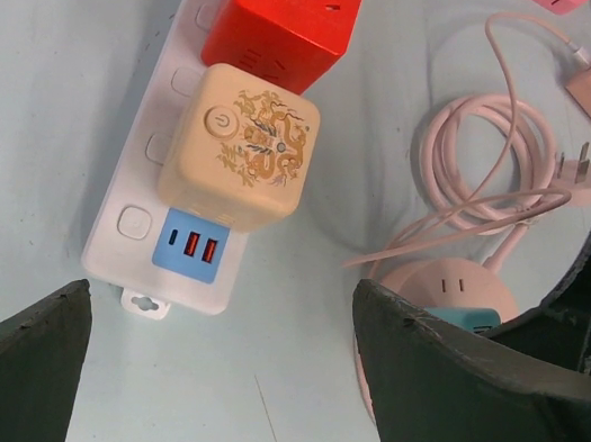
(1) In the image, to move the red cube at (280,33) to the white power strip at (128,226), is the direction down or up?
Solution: down
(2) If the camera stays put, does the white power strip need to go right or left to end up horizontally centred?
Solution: right
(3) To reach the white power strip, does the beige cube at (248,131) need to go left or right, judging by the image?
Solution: left
